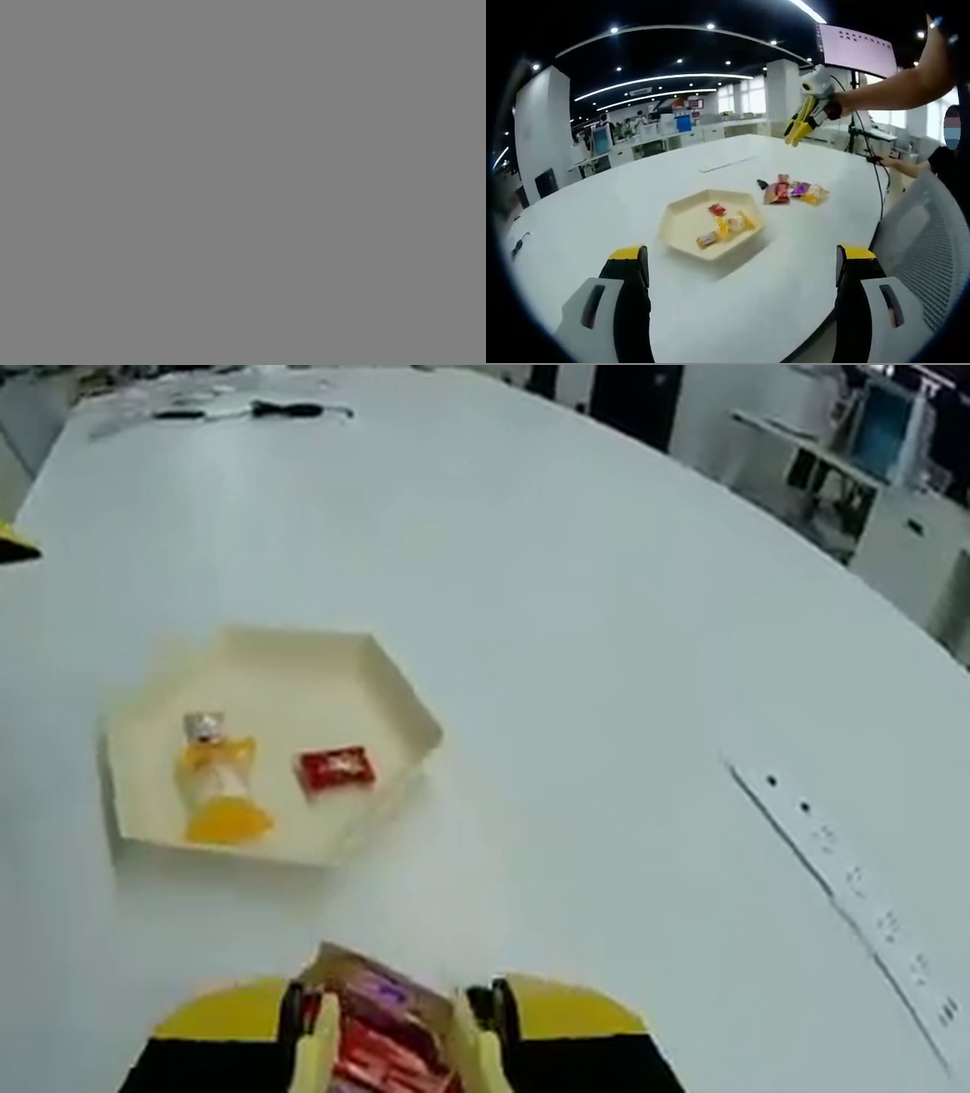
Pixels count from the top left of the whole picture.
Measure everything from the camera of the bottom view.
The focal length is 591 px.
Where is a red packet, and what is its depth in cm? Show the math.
Position in the image: (336, 772)
Edges: (297, 776), (371, 761)
Size in the image = sqrt((371 - 297)^2 + (776 - 761)^2) = 76 px
Physical size: about 4.6 cm
Distance from the camera = focal length * physical size / size in the image = 591 * 4.6 / 76 = 35.8 cm
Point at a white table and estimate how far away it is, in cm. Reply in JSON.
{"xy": [638, 598], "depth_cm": 57.1}
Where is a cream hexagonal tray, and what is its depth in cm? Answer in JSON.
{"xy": [331, 688], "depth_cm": 42.4}
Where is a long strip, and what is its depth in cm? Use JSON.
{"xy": [848, 879], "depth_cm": 31.9}
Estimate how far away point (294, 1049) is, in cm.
7.8
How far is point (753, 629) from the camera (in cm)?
55.3
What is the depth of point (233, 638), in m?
0.43
